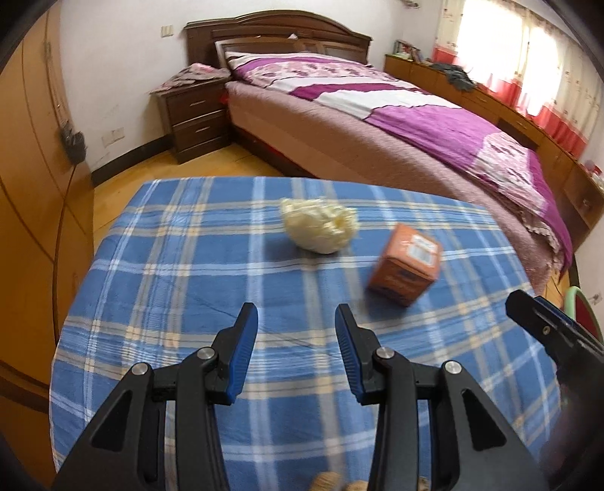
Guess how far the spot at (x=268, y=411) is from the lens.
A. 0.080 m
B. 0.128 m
B. 0.128 m
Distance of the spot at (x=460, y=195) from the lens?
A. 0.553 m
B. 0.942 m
A. 0.553 m
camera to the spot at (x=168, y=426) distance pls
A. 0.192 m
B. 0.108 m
B. 0.108 m
